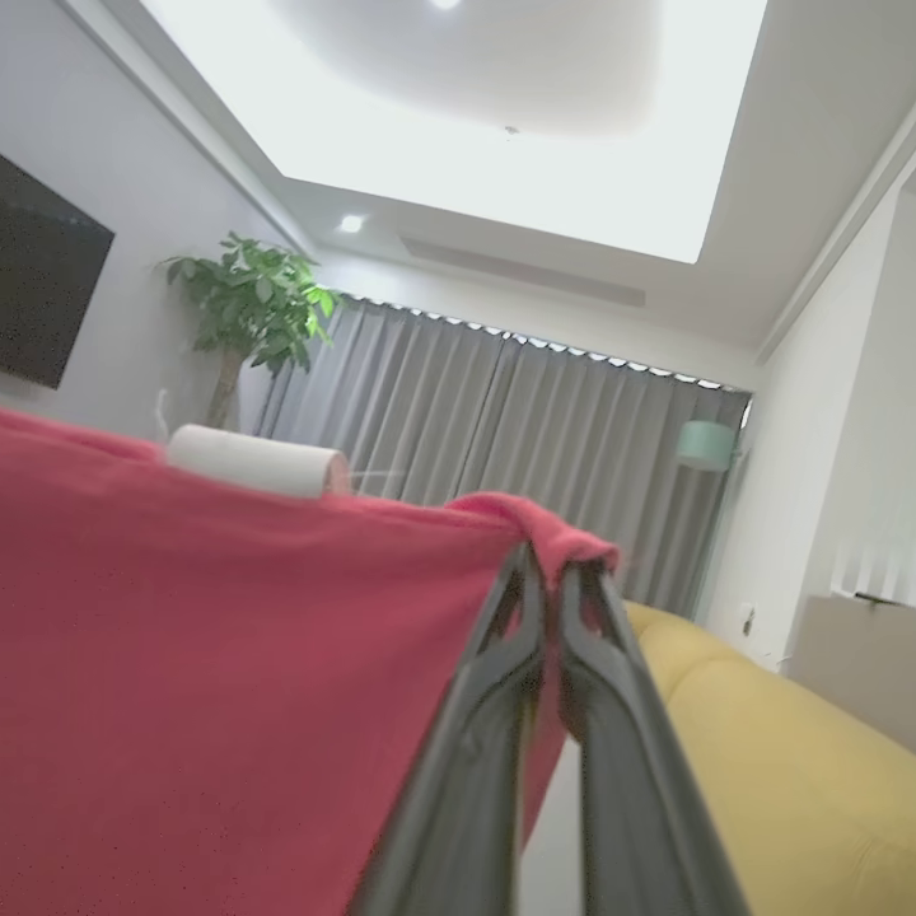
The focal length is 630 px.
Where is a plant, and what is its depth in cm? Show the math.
Pixel: (255, 290)
Edges: (196, 338), (333, 299)
Size in the image = sqrt((333 - 196)**2 + (338 - 299)**2) = 142 px
Physical size ~ 74.9 cm
Distance from the camera = focal length * physical size / size in the image = 630 * 74.9 / 142 = 332.3 cm
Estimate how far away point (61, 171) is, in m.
2.350
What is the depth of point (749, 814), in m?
0.677
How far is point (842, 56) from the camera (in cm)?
169.1
